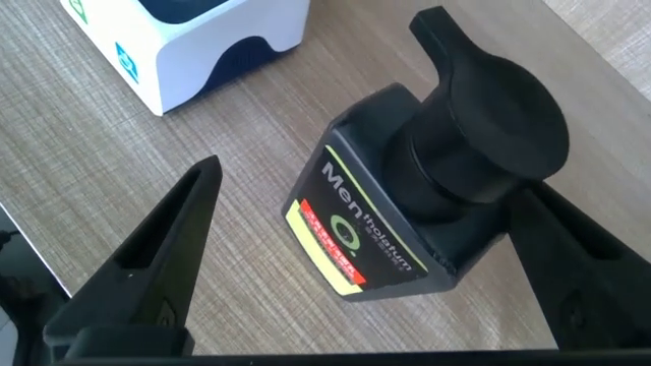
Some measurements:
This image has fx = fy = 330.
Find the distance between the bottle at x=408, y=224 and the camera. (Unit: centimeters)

Close to 10.1 centimeters.

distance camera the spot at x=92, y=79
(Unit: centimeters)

18.6 centimeters from the camera.

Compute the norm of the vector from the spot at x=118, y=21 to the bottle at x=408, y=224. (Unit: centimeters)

I get 16.1 centimeters.

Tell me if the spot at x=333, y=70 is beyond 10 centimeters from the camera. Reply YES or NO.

YES

